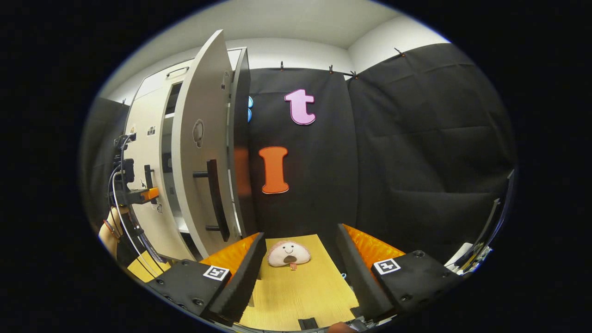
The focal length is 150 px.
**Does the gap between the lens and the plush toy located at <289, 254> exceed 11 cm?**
Yes

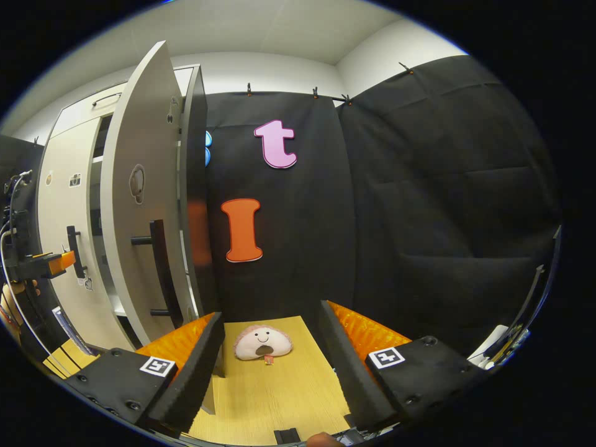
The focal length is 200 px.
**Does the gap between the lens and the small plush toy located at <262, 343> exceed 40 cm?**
No

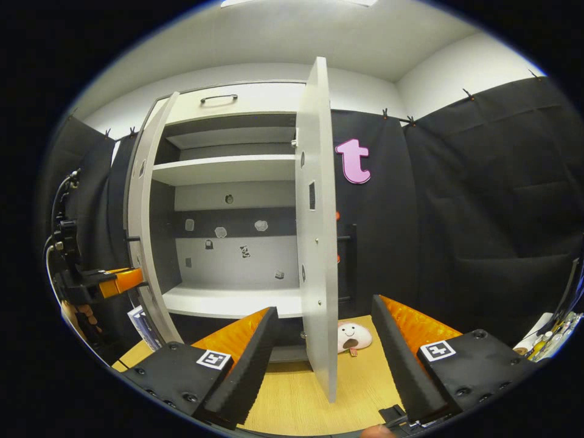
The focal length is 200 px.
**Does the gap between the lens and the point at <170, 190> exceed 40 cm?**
Yes

